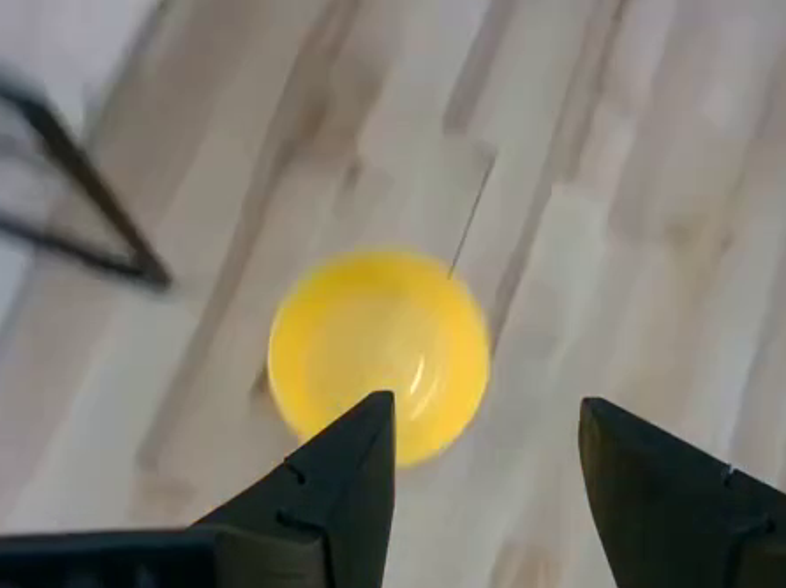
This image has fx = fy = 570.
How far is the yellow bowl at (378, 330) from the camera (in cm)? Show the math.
True size ≈ 12.6 cm
Edge pixels: (274, 325), (487, 380)
Size in the image = √((487 - 274)² + (380 - 325)²) = 220 px
Distance from the camera = focal length · true size / size in the image = 570 · 12.6 / 220 = 32.6 cm
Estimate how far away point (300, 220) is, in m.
0.358
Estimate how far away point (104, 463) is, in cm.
32.0
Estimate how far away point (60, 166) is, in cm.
19.4
